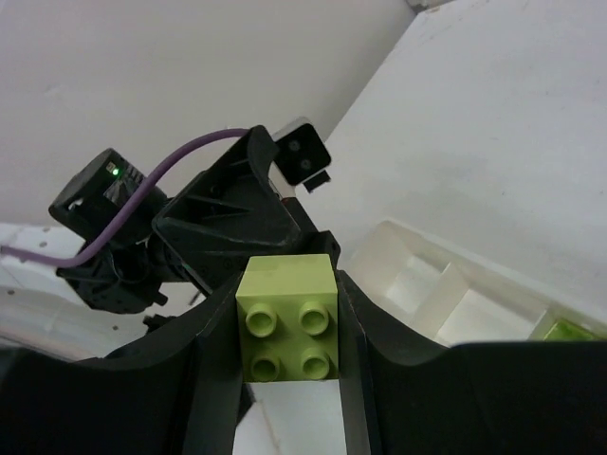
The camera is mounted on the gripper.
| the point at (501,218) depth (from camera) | 34.6 cm |
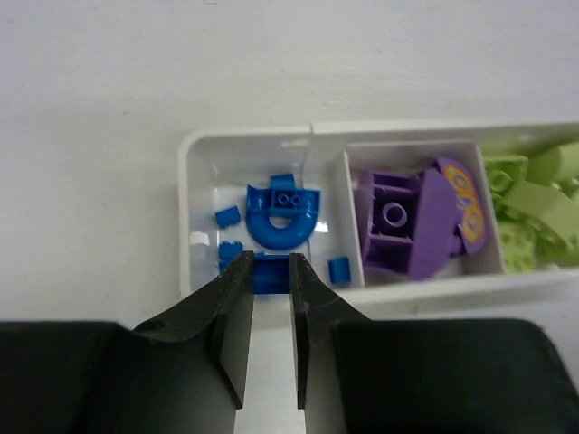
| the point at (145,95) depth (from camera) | 25.6 cm |
